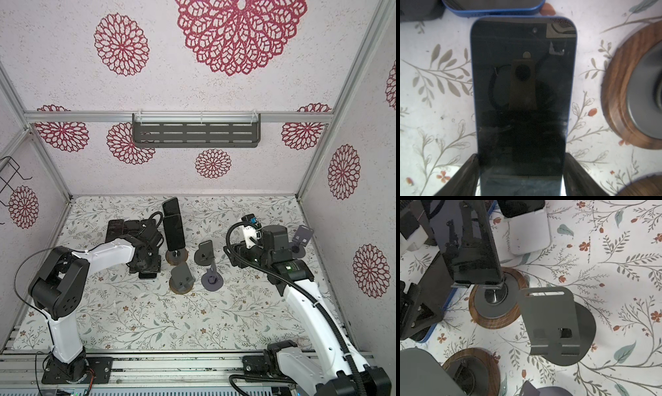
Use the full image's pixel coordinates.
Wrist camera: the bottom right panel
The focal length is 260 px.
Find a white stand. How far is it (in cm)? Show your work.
Pixel: (530, 230)
Edge pixels: (509, 237), (549, 227)
Apparent span = √((549 − 509)² + (237 − 227)²) = 41 px
Actual span ≈ 6.9 cm
Distance from the camera = focal length × actual span ÷ apparent span = 260 × 6.9 ÷ 41 = 43.8 cm
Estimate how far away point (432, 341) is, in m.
0.384
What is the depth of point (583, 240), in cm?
40.1
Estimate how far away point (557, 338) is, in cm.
28.8
